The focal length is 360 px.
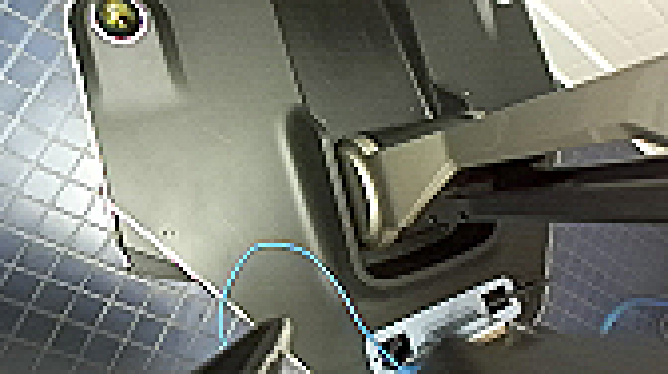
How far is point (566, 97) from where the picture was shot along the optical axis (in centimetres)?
18.1

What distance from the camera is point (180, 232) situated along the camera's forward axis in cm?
36.3

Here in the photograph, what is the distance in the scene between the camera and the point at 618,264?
1042 mm

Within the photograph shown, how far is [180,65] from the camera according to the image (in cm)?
39.3

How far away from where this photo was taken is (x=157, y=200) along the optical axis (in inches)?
14.29

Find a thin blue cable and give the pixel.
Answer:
(284, 248)

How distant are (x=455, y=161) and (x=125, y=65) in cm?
34.8

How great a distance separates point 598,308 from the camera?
100.6cm

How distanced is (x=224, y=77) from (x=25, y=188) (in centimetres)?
36.6

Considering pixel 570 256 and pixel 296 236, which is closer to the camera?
pixel 296 236

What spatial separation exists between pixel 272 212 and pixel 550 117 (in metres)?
0.28

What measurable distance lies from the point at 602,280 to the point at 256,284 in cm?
108.5

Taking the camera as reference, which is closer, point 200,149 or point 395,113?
point 200,149

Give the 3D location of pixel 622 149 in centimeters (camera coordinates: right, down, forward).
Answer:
(89.2, -14.5, 107.5)

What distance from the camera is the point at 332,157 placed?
0.38 metres

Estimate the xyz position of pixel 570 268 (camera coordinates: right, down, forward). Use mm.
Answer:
(663, 197, 973)

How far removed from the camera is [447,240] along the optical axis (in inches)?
18.75

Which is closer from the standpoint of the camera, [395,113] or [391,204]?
[391,204]
